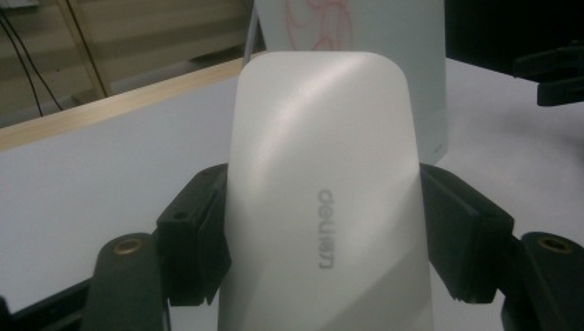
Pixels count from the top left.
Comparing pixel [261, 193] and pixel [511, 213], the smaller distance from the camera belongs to pixel [261, 193].
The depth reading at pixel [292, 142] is 89 mm.
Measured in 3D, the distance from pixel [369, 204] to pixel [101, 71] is 1560 mm.
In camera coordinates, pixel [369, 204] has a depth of 83 mm.
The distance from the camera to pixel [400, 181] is 87 mm.
